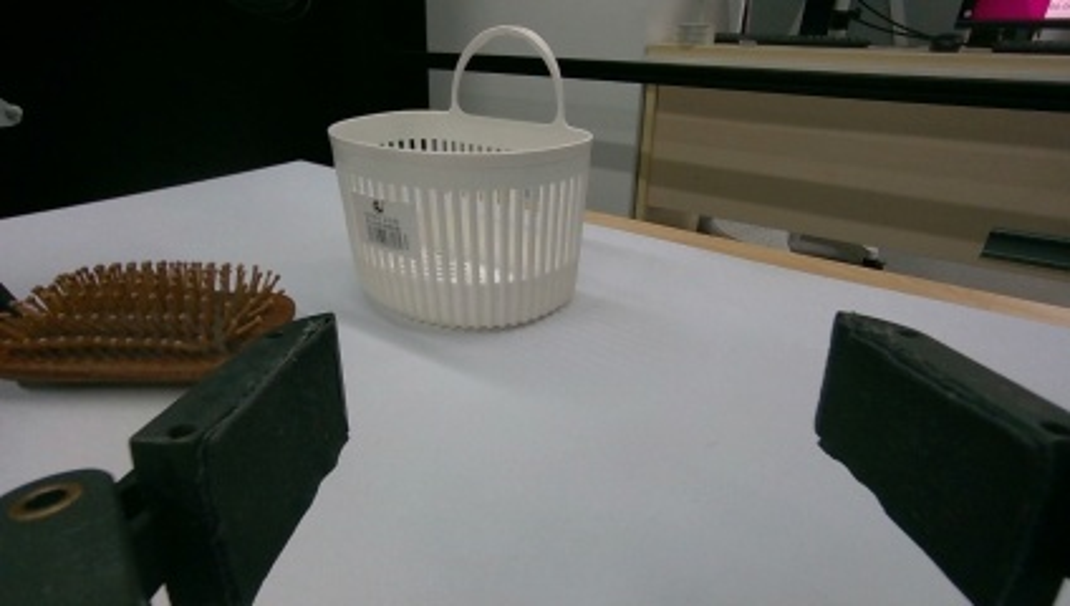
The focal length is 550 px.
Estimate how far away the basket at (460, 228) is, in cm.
30.6
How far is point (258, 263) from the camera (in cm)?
39.5
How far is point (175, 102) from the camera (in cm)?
130.2
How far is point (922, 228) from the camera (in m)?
1.223
